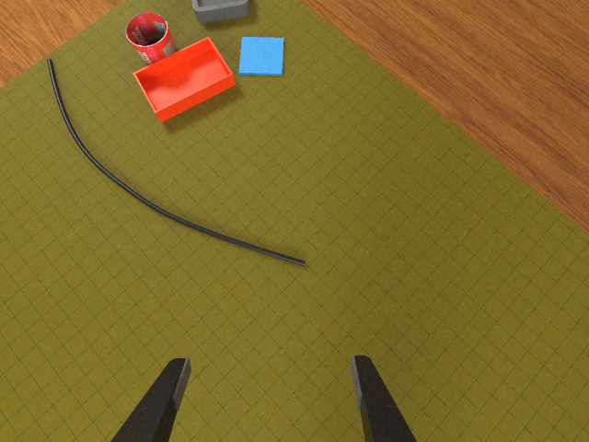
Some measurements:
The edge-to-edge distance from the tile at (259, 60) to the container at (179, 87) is 1.2 centimeters.
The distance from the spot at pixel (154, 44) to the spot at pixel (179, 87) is 5.6 centimeters.
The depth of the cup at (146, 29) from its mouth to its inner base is 4.0 centimeters.
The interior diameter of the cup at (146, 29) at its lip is 5.2 centimeters.
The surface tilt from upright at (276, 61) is 90°.
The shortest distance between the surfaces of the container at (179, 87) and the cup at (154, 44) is 0.6 centimeters.
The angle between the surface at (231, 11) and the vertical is 1°.
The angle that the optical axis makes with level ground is 75°.
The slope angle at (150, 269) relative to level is 0°.
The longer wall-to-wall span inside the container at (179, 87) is 10.7 centimeters.
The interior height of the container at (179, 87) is 2.0 centimeters.
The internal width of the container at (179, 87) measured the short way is 6.4 centimeters.
